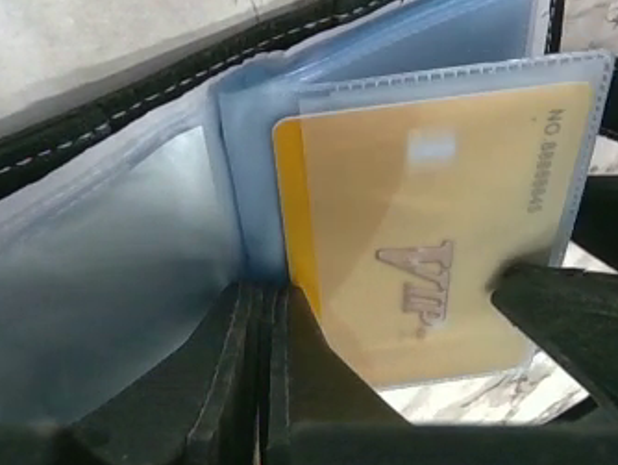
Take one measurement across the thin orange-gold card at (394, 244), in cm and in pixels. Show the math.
Physical size ≈ 5.3 cm
Edges: (289, 258), (559, 224)
Size in pixels = √((559 - 289)² + (258 - 224)²) = 272 px
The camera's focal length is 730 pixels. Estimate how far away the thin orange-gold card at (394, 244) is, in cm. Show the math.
Depth = focal length × physical size / size in pixels = 730 × 5.3 / 272 = 14.2 cm
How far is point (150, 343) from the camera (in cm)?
13.3
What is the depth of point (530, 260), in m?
0.149
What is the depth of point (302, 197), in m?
0.129
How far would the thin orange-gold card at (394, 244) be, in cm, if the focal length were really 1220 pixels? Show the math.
Depth = focal length × physical size / size in pixels = 1220 × 5.3 / 272 = 23.8 cm
